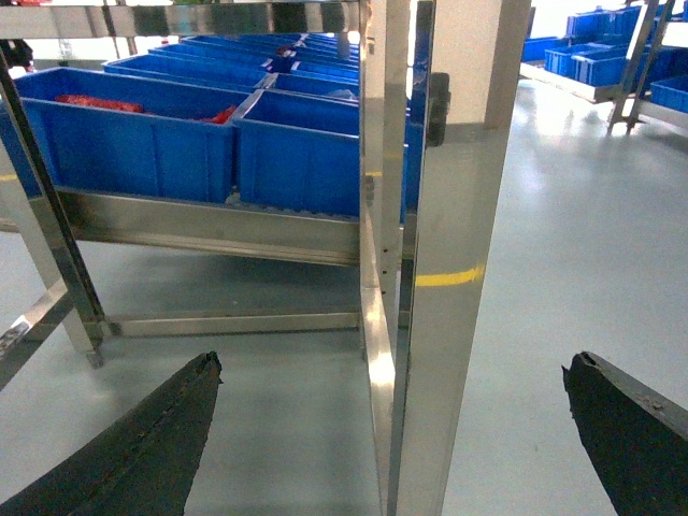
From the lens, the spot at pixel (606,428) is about 8 centimeters away.
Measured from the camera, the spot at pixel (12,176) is 68 centimeters away.
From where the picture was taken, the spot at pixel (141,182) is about 87 centimeters away.
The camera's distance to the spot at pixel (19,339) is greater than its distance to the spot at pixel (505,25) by 52 centimeters.
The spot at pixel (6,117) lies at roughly 66 centimeters from the camera.
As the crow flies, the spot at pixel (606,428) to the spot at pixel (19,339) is 84 centimeters.
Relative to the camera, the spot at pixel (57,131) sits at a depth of 81 centimeters.
